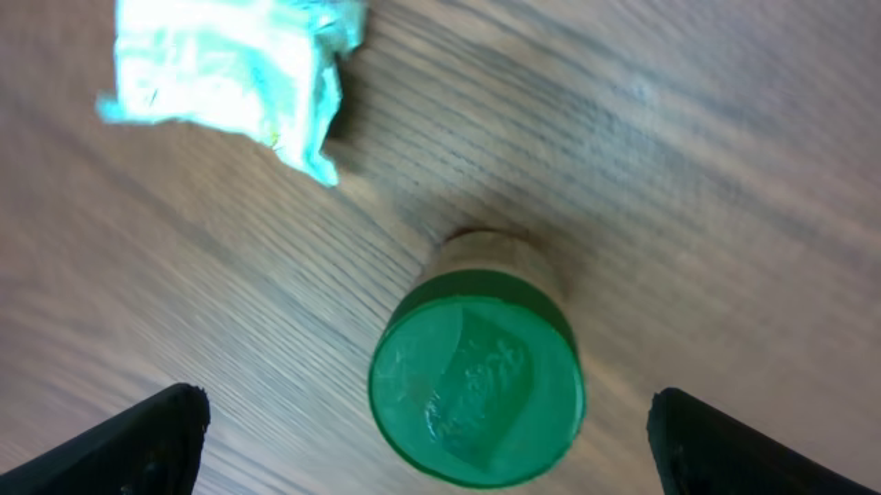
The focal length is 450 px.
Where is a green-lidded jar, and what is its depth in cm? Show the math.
Pixel: (478, 396)
Edges: (369, 388), (571, 339)
Size in the image = √((571 - 369)² + (388 - 339)²) = 208 px
Actual size ≈ 6.2 cm
Depth = focal length · actual size / size in the image = 450 · 6.2 / 208 = 13.4 cm
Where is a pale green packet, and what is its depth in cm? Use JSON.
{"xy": [227, 61], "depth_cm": 17.3}
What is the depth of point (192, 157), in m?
0.22
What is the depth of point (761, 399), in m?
0.20
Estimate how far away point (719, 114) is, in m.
0.18
